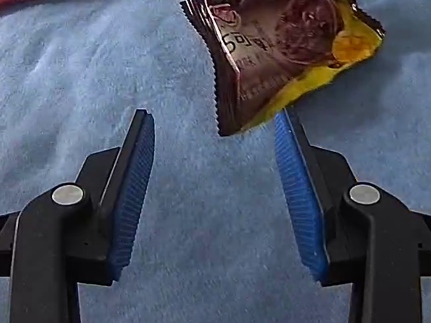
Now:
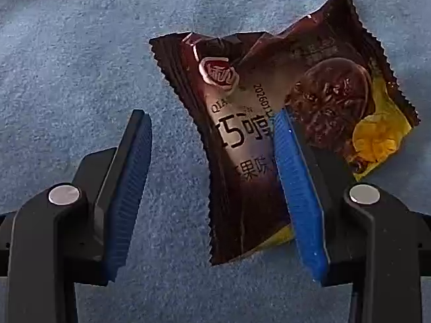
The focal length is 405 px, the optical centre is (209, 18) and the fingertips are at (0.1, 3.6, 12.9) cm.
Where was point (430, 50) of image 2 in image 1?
out of view
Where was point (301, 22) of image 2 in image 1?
out of view
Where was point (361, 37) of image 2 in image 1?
out of view
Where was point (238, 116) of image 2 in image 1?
[239, 41]
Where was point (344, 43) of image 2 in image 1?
out of view
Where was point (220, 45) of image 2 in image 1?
out of view
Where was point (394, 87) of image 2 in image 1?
[357, 9]
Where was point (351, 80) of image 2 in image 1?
[321, 7]
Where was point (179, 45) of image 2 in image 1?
[199, 3]
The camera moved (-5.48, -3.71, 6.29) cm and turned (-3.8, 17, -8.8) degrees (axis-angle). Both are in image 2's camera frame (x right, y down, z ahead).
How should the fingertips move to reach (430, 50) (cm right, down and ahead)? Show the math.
Same point in image 1: out of view, so can't triangulate
Depth ~ 17.2 cm
Right of the camera ~ 10.5 cm
Down from the camera ~ 1.5 cm
Offset = (right, down, depth) - fingertips = (10.5, 1.5, 17.2) - (0.1, 3.6, 12.9) = (10.4, -2.1, 4.3) cm
Is that point where the fingertips would close? no
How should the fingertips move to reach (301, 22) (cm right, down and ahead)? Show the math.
Same point in image 1: out of view, so can't triangulate
Depth ~ 14.1 cm
Right of the camera = (x - centre x) * depth / focal length = (301 - 209) * 14.1 / 405 = 3.2 cm
Down from the camera = (y - centre y) * depth / focal length = (22 - 18) * 14.1 / 405 = 0.1 cm
Offset = (right, down, depth) - fingertips = (3.2, 0.1, 14.1) - (0.1, 3.6, 12.9) = (3.1, -3.5, 1.2) cm
Is that point where the fingertips would close? no
